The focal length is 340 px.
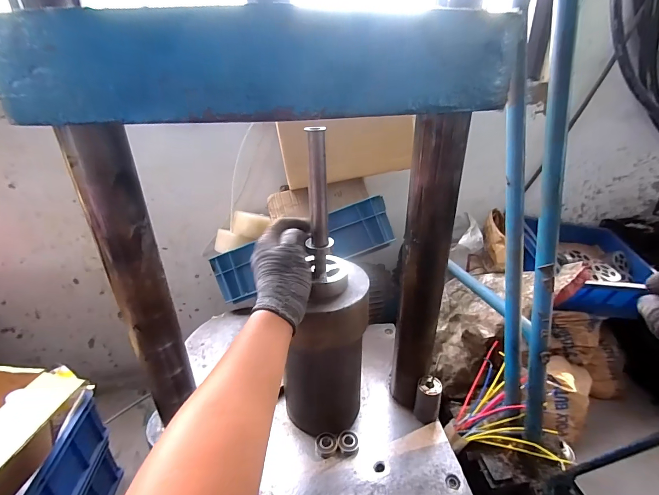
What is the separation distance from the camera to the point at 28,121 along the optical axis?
307 millimetres

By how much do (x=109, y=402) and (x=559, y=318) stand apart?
4.999 feet

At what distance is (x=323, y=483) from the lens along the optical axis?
48.2 centimetres

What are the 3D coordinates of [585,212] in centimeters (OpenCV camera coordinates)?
(96.7, -13.1, 126.7)

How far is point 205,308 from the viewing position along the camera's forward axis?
115.7 cm

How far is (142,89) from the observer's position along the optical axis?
0.938ft

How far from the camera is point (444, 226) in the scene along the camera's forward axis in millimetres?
451

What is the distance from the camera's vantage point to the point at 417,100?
322 mm

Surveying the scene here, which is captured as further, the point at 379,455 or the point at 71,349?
the point at 71,349

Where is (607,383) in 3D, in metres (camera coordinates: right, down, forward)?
(0.914, 0.448, 1.103)

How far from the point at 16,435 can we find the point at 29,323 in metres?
0.60

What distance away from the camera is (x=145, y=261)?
421 mm

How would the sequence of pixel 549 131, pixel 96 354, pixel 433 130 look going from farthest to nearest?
1. pixel 96 354
2. pixel 549 131
3. pixel 433 130

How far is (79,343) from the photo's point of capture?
3.701 ft

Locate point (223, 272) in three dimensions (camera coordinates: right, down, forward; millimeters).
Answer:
(-251, 59, 795)

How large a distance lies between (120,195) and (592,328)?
1197 mm

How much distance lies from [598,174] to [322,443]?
4.347 feet

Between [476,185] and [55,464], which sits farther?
[476,185]

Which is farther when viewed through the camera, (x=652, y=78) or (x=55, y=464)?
(x=652, y=78)

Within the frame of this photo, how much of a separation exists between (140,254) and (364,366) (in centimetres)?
46.3

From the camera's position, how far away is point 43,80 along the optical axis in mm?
286

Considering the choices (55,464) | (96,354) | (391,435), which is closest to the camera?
(391,435)

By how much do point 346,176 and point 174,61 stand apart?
22.70 inches
